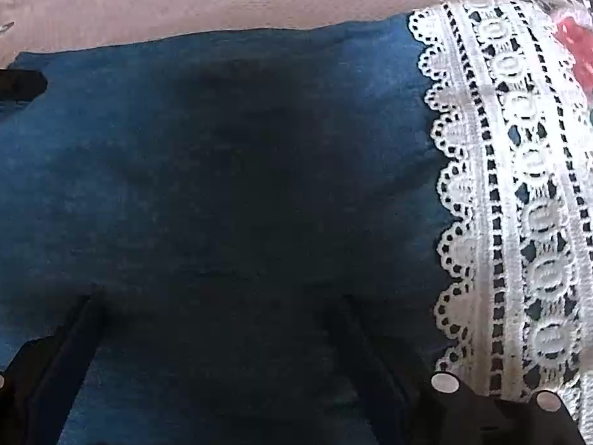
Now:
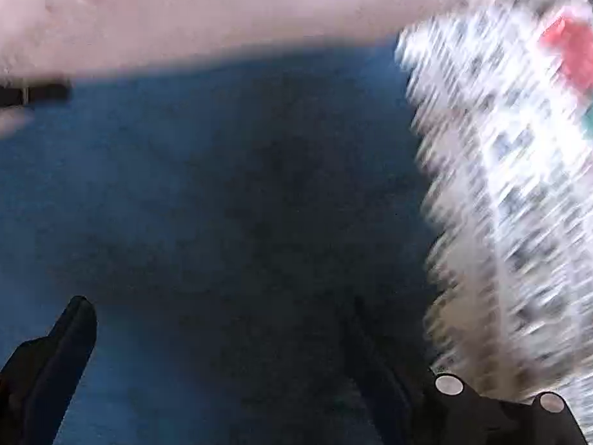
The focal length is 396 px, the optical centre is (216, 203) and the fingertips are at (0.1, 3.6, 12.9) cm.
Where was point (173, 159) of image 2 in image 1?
[158, 136]
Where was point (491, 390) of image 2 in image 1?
[498, 389]
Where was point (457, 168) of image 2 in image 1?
[466, 160]
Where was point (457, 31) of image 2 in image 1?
[470, 19]
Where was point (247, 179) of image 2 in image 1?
[240, 159]
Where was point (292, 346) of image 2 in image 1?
[287, 341]
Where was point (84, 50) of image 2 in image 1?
[66, 16]
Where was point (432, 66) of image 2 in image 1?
[442, 52]
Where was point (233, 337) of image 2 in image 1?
[222, 329]
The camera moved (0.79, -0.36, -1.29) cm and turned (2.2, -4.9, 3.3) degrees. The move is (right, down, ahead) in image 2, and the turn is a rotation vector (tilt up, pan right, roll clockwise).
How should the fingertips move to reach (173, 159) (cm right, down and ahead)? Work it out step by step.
In image 1: (158, 136)
Lens distortion: small
Without the rotation = (158, 136) rotated by (-2.2, 4.9, -3.3) degrees = (189, 155)
Shift in x = 189 − 173 = 16 px
Pixels from centre = 189 − 216 = -27 px
Depth = (focal length × move right − pixels from centre × move ahead) ÷ shift = (396 × 0.79 − (-27) × (-1.29)) ÷ 16 = (312.84 − 34.83) ÷ 16 = 278.01 ÷ 16 = 17.4 cm
Right of the camera = (x − centre x) × depth ÷ focal length = (173 − 216) × 17.4 ÷ 396 = -1.9 cm
Down from the camera = (y − centre y) × depth ÷ focal length = (159 − 203) × 17.4 ÷ 396 = -1.9 cm
Offset = (right, down, depth) − fingertips = (-1.9, -1.9, 17.4) − (0.1, 3.6, 12.9) = (-2.0, -5.5, 4.5) cm
Between the fingers? no
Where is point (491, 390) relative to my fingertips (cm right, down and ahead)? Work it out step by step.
In image 1: (498, 389)
Lens distortion: too large to triangulate
Depth by eye ≈ 8.1 cm
Right of the camera ≈ 7.6 cm
Down from the camera ≈ 5.2 cm
Offset = (right, down, depth) − fingertips = (7.6, 5.2, 8.1) − (0.1, 3.6, 12.9) = (7.5, 1.6, -4.8) cm
Between the fingers? no
